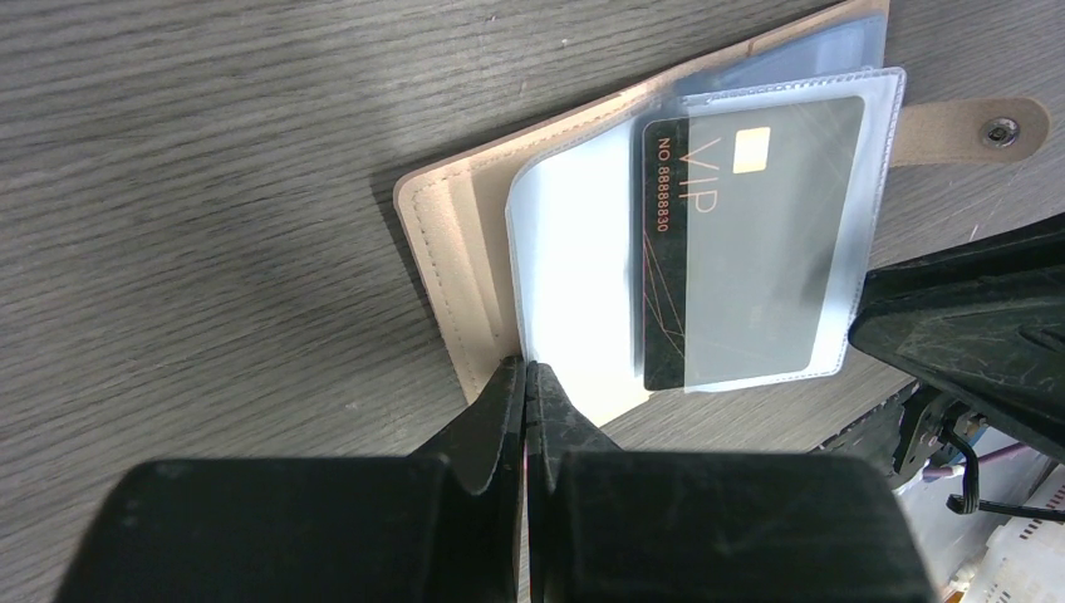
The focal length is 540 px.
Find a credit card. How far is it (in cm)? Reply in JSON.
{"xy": [745, 168], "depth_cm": 13.5}
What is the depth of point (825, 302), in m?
0.16
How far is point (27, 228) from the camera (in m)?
0.09
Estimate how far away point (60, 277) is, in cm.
9.3
